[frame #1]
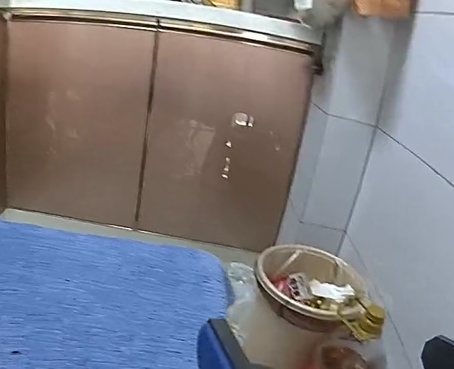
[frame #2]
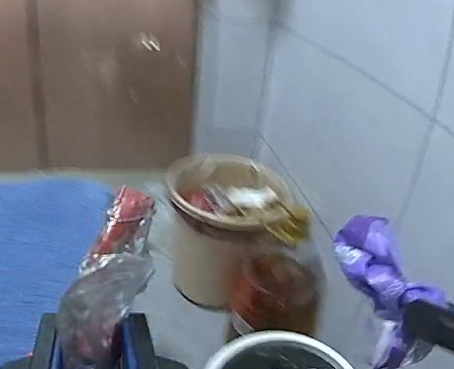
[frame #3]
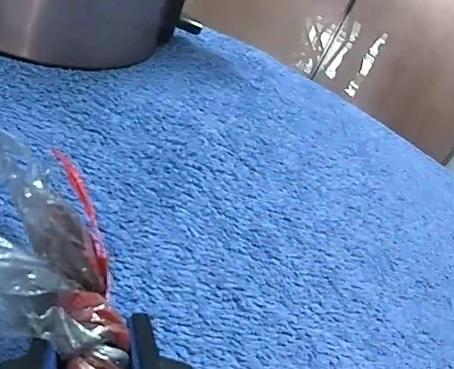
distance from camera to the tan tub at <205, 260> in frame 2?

The depth is 89.7cm.

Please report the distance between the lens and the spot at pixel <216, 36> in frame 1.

Roughly 113.3cm.

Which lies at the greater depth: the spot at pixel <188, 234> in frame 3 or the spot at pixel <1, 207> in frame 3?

That's the spot at pixel <188, 234> in frame 3.

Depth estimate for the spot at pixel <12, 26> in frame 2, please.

I'd estimate 97.9cm.

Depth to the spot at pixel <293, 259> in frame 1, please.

I'd estimate 104.3cm.

